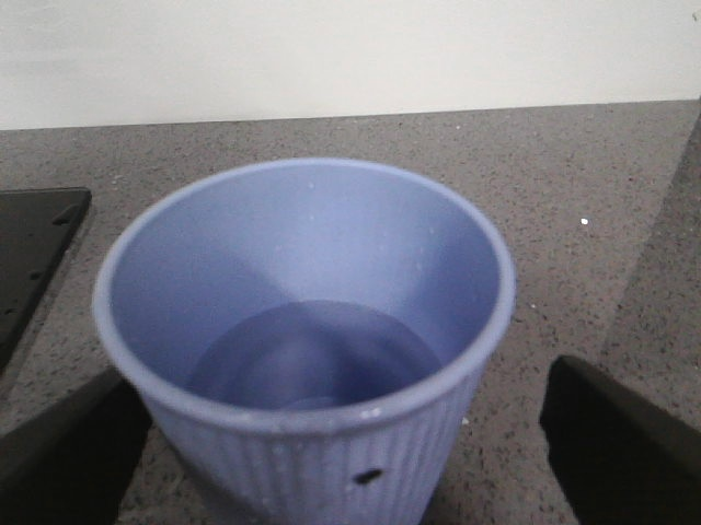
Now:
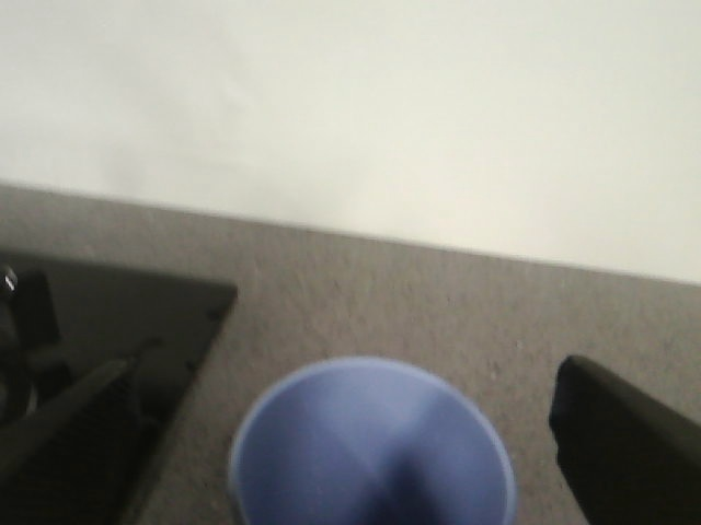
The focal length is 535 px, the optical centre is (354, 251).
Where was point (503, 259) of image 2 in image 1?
[394, 115]
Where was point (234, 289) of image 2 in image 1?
[86, 193]
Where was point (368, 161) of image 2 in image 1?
[221, 25]
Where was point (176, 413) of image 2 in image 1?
[27, 331]
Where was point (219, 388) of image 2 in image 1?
[80, 296]
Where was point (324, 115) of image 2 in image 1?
out of view
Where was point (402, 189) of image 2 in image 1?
[269, 55]
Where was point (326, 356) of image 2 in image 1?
hidden
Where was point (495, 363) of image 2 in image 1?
hidden
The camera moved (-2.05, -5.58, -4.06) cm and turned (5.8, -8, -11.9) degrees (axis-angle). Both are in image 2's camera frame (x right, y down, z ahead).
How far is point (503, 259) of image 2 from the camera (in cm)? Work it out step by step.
Match in image 1: (394, 115)
Lens distortion: small
Without the rotation = (394, 115) rotated by (-5.8, 8, 11.9) degrees = (490, 187)
Parallax in y = 187 - 259 = -72 px
Pixels from centre = 187 - 251 = -64 px
Depth = (focal length · move down - pixels from centre · move ahead) / parallax = (535 · (-5.58) - (-64) · (-4.06)) / (-72) = (-2985.3 - 259.84) / (-72) = -3245.14 / (-72) = 45.1 cm
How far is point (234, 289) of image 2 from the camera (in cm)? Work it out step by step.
Match in image 1: (86, 193)
Lens distortion: small
Without the rotation = (86, 193) rotated by (-5.8, 8, 11.9) degrees = (186, 206)
Parallax in y = 206 - 289 = -83 px
Pixels from centre = 206 - 251 = -45 px
Depth = (focal length · move down - pixels from centre · move ahead) / parallax = (535 · (-5.58) - (-45) · (-4.06)) / (-83) = (-2985.3 - 182.7) / (-83) = -3168 / (-83) = 38.2 cm
